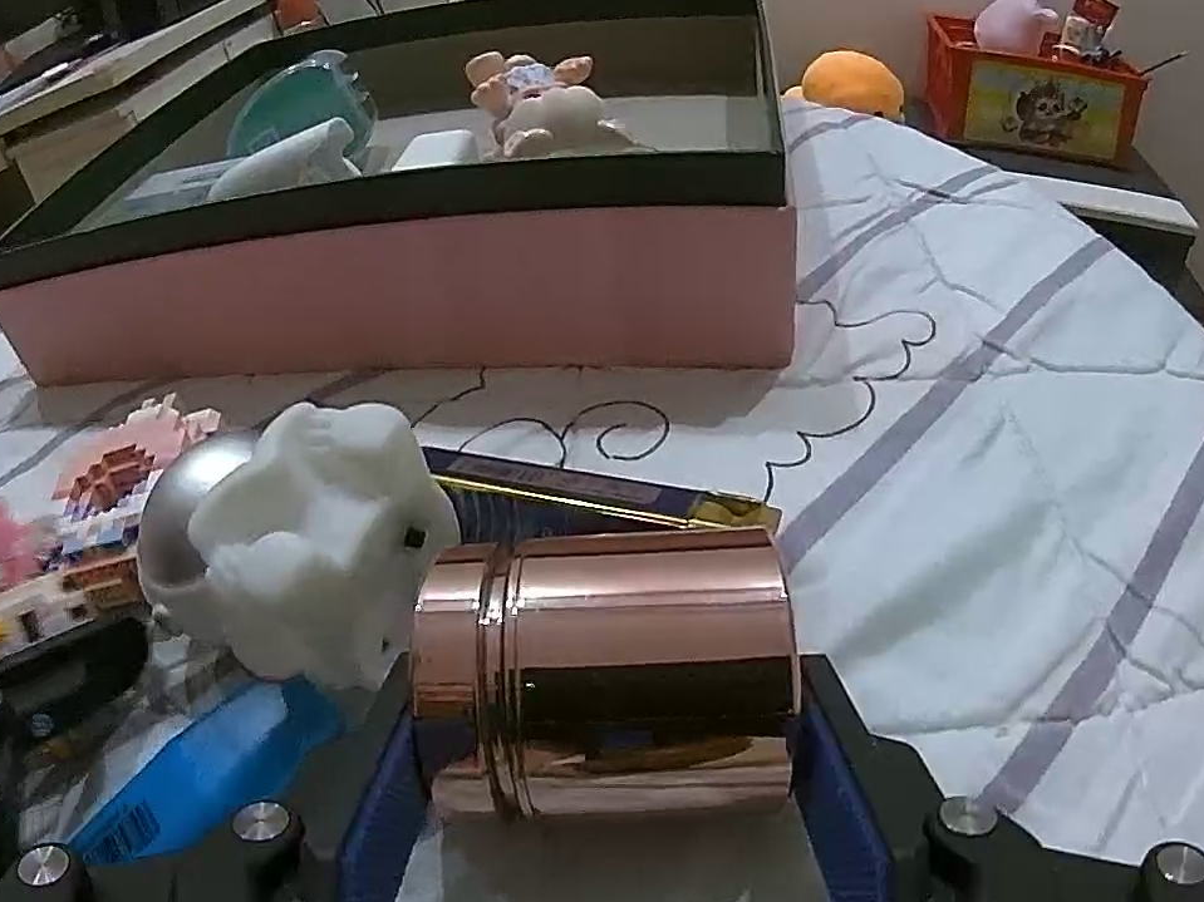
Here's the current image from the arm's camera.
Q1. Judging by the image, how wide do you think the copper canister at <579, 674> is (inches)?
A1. 1.9 in.

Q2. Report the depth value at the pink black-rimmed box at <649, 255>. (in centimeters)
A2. 17.7 cm.

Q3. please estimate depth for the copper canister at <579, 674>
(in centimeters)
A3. 9.3 cm.

